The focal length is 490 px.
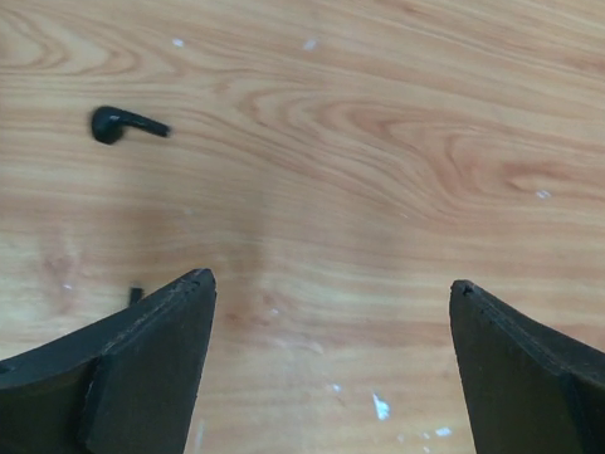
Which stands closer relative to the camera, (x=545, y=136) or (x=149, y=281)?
(x=149, y=281)

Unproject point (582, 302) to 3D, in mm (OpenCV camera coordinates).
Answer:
(177, 48, 298)

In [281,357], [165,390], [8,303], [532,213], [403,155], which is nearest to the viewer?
[165,390]

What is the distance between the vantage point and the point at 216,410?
231 mm

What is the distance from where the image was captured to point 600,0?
31.0 centimetres

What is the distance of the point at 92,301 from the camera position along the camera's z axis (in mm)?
217

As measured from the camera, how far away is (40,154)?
213 mm

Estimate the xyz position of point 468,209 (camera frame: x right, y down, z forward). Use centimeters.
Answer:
(9.5, -1.0, 27.5)

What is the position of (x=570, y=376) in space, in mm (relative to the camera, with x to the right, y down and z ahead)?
(42, 23, 74)

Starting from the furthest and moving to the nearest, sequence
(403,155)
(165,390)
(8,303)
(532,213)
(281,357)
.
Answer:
(532,213), (403,155), (281,357), (8,303), (165,390)

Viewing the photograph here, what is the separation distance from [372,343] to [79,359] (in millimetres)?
191

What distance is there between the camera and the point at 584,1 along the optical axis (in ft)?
1.00

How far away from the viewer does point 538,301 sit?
28.8 centimetres

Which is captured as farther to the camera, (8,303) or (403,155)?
(403,155)

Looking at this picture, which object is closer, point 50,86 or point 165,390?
point 165,390

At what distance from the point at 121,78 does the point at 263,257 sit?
4.06 inches

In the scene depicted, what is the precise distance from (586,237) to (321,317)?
183 mm

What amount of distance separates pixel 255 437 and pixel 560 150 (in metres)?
0.24

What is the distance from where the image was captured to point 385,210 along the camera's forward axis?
259 millimetres

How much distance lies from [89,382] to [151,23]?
193mm

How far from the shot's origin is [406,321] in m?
0.26

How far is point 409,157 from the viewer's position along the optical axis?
0.26 metres

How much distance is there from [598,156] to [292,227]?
0.21 m
